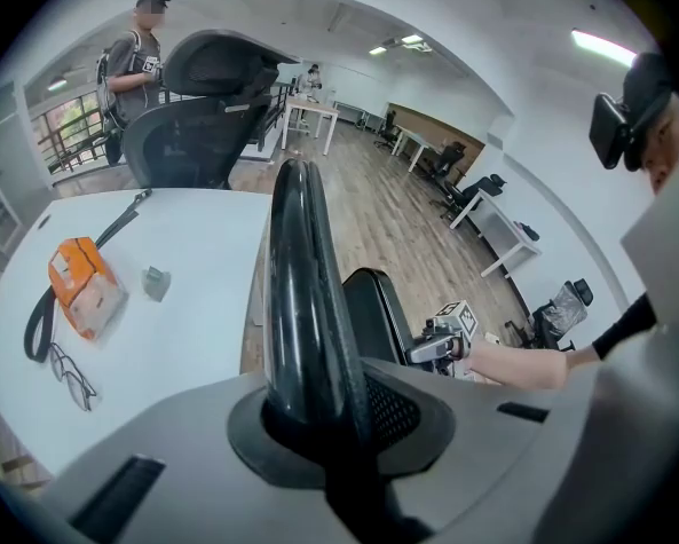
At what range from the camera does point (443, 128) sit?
10.128 ft

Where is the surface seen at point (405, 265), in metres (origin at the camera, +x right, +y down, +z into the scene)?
(0.648, -0.068, 1.630)

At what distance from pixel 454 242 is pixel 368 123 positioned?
572.9 centimetres

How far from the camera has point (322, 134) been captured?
3.54 meters

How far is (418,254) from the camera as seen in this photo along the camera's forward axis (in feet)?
5.88

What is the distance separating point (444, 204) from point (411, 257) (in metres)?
1.88

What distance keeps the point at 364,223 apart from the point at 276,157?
1708 mm

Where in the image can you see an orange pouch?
(84, 290)

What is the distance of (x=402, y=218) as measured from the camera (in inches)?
84.53

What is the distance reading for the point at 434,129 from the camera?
3313 mm

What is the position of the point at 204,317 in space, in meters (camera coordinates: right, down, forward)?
(-0.222, 0.075, 0.235)

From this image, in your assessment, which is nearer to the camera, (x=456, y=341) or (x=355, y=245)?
(x=456, y=341)

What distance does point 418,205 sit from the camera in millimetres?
2578

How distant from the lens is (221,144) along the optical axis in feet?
1.46

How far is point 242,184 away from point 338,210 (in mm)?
1095

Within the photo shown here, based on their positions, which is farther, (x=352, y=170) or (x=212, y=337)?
(x=352, y=170)

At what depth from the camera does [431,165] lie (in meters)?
3.33

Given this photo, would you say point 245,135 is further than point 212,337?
Yes
